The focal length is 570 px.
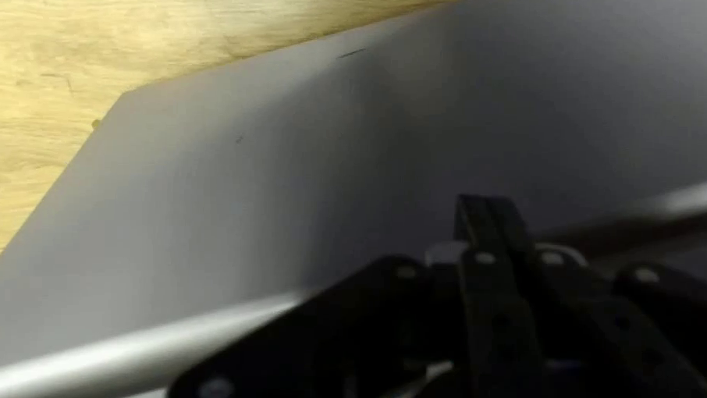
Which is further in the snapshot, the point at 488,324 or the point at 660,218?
the point at 660,218

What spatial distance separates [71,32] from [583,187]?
0.399 meters

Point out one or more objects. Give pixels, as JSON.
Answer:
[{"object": "drawer", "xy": [335, 171]}]

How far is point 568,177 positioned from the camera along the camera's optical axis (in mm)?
192

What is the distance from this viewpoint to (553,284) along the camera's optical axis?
11.7cm

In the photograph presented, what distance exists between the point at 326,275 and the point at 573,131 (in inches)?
4.48

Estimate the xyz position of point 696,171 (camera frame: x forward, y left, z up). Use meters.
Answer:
(0.179, -0.109, 0.009)

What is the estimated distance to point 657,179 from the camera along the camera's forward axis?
17.9cm

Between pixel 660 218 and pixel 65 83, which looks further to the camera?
pixel 65 83

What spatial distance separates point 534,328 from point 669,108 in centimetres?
16.2

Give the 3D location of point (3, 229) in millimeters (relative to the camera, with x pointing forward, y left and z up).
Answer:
(521, 311, -26)

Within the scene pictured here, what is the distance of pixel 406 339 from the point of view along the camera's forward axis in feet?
0.403

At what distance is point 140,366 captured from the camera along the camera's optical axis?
6.55 inches

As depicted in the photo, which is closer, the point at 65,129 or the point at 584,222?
the point at 584,222

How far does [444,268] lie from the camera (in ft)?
0.436

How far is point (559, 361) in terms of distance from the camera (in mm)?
99

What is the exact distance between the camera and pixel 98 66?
44.9 centimetres

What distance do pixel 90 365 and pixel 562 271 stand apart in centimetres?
13.1
